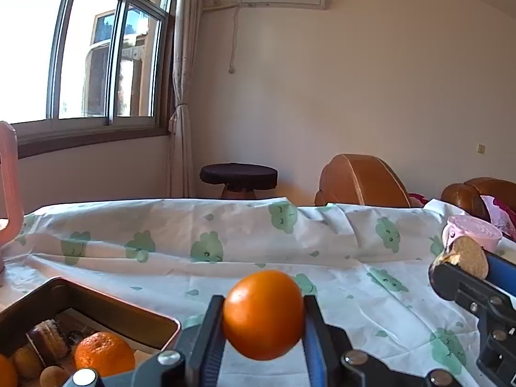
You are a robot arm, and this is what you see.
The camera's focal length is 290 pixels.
For which would a laser rangefinder at the camera measure a longer light flight time: the smooth orange near (263, 315) or the mandarin near (105, 354)? -> The mandarin
If someone who confuses left with right were asked to point at the object on the left here, which would they point at, the mandarin near (105, 354) or the smooth orange near (263, 315)? -> The smooth orange
If the camera were centred on the mandarin near (105, 354) and should pan to centre the smooth orange near (263, 315), which pan direction would be an error, right or left? -> Left
Rebuilding this photo as paper cutout layers, should the smooth orange near (263, 315) be placed in front of the mandarin near (105, 354)? -> Yes
